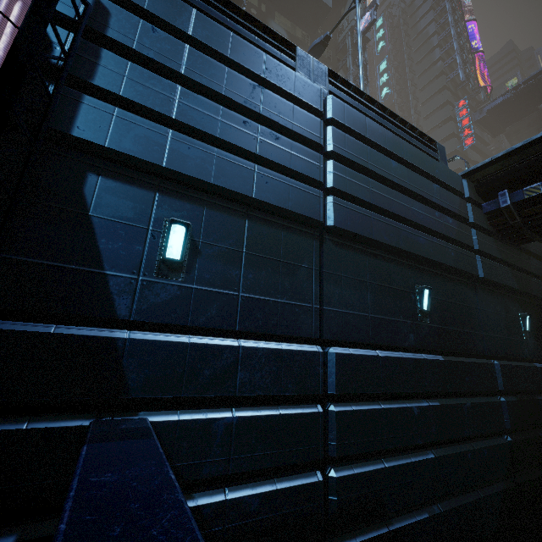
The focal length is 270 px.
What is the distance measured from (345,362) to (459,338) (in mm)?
4379

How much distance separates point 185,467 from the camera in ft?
10.9

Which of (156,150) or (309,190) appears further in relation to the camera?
(309,190)

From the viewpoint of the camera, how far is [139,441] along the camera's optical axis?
2.38 metres

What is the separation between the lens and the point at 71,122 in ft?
11.8

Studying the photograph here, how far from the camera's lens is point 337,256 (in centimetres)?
573

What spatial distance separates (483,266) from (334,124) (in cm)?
645

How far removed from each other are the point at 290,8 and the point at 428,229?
35653 millimetres

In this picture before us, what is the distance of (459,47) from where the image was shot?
1615 inches

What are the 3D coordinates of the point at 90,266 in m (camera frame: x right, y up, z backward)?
(-2.34, 0.06, -3.50)

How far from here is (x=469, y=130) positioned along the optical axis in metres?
37.3

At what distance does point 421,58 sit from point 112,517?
6463 centimetres

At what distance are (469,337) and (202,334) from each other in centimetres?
741

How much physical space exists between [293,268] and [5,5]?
5.38m

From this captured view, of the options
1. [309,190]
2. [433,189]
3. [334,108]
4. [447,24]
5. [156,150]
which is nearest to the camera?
[156,150]

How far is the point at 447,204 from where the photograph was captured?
27.0 feet

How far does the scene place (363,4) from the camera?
33438mm

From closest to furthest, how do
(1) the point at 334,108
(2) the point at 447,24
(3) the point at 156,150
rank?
(3) the point at 156,150
(1) the point at 334,108
(2) the point at 447,24

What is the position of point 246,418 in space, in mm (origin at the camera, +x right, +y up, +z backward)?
(-352, -2081, -3816)

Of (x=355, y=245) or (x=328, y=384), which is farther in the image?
(x=355, y=245)

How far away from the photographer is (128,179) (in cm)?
399

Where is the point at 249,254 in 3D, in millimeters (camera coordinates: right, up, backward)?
(-374, 286, -4695)
